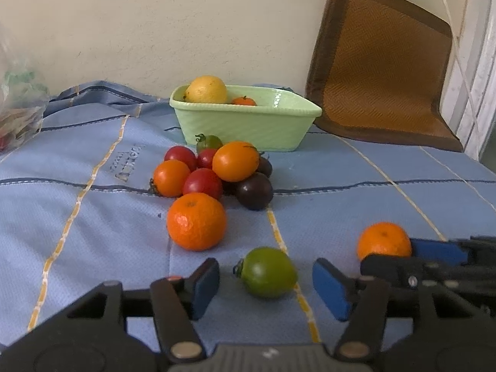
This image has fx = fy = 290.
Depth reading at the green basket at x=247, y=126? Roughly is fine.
Its depth is about 0.30 m.
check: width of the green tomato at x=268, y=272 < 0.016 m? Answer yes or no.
No.
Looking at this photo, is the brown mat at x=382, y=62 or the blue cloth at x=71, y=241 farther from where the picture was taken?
The brown mat, by depth.
